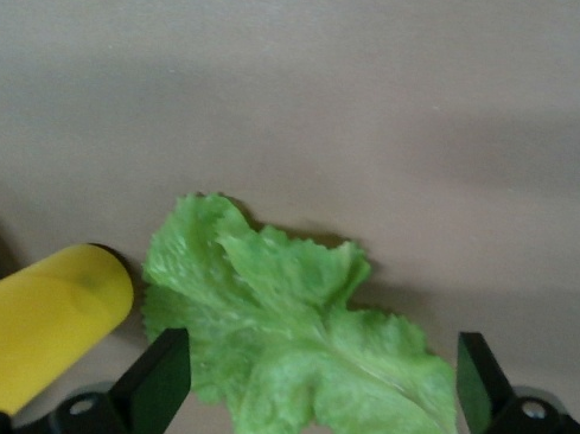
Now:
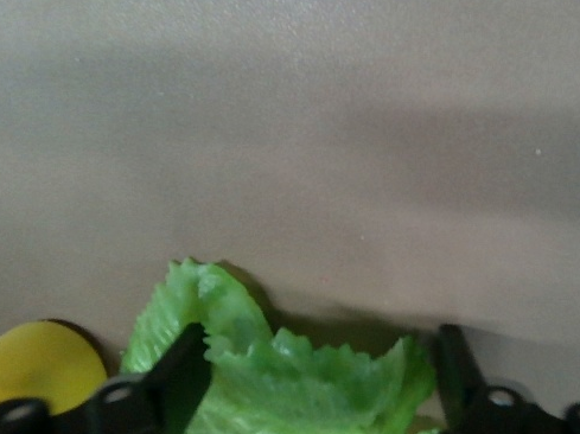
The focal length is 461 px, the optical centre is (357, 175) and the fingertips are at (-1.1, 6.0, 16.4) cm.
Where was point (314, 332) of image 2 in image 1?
[289, 230]
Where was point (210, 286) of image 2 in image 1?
[208, 209]
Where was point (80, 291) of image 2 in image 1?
[109, 219]
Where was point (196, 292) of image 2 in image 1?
[197, 217]
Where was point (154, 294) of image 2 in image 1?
[166, 219]
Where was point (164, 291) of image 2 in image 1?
[173, 217]
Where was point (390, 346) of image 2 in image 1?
[340, 243]
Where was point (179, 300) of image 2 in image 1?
[185, 222]
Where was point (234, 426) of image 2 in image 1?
[225, 317]
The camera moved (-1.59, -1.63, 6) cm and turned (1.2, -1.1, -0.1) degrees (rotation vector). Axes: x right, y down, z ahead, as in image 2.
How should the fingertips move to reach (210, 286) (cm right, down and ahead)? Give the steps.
Same point in image 1: (208, 209)
Lens distortion: small
Without the rotation = (208, 209) rotated by (-1.2, 1.1, 0.1) degrees = (217, 218)
Shift in y = 218 − 286 = -68 px
Pixels from centre = 218 − 175 = 43 px
Depth = (focal length × move down − pixels from centre × move ahead) ÷ shift = (461 × (-1.63) − 43 × 6) ÷ (-68) = (-751.43 − 258) ÷ (-68) = -1009.43 ÷ (-68) = 14.8 cm
Right of the camera = (x − centre x) × depth ÷ focal length = (210 − 357) × 14.8 ÷ 461 = -4.7 cm
Down from the camera = (y − centre y) × depth ÷ focal length = (286 − 175) × 14.8 ÷ 461 = 3.6 cm
From the fingertips = (right, down, depth) − fingertips = (-4.7, 3.6, 14.8) − (-1.1, 6.0, 16.4) = (-3.6, -2.4, -1.6) cm
If I closed now, would that point be between the fingertips? no
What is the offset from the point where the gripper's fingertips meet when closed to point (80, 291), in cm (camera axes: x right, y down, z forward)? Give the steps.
Same point in image 1: (109, 219)
Lens distortion: small
Without the rotation = (109, 219) rotated by (-1.2, 1.1, 0.1) degrees = (120, 228)
Shift in y = 228 − 291 = -63 px
Pixels from centre = 228 − 175 = 53 px
Depth = (focal length × move down − pixels from centre × move ahead) ÷ shift = (461 × (-1.63) − 53 × 6) ÷ (-63) = (-751.43 − 318) ÷ (-63) = -1069.43 ÷ (-63) = 17.0 cm
Right of the camera ≈ -10.4 cm
Down from the camera ≈ 4.3 cm
From the fingertips = (right, down, depth) − fingertips = (-10.4, 4.3, 17.0) − (-1.1, 6.0, 16.4) = (-9.3, -1.7, 0.6) cm
If I closed now, would that point be between the fingertips? no
